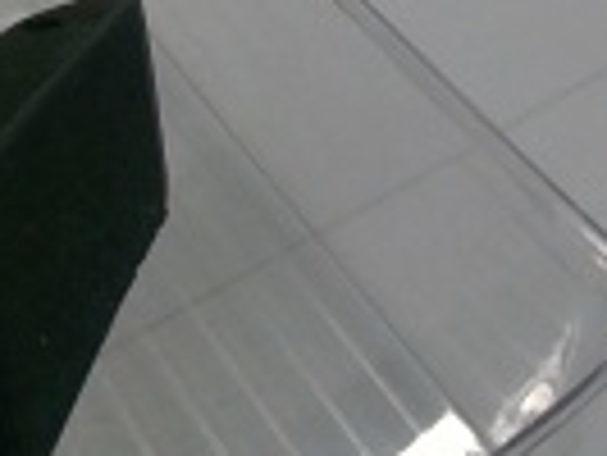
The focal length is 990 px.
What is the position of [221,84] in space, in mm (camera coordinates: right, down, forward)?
(-18, -33, 232)

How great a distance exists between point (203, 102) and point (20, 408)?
15.3 centimetres

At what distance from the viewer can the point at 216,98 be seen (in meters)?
0.230

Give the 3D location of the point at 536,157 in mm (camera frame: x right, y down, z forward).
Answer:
(53, -16, 219)

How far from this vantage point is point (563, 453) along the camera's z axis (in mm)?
175

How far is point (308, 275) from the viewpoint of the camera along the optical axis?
0.199m

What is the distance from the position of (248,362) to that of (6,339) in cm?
11.1

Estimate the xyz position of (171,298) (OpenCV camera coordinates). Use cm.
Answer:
(-2.4, 1.3, 19.7)

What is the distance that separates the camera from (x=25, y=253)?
8.2cm

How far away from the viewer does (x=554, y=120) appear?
8.86 inches

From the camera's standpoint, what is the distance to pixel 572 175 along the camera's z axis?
8.49 inches

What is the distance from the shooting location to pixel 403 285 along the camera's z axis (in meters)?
0.195

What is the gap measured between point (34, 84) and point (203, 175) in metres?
0.130

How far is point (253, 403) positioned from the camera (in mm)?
183

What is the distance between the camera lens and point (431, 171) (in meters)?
0.157
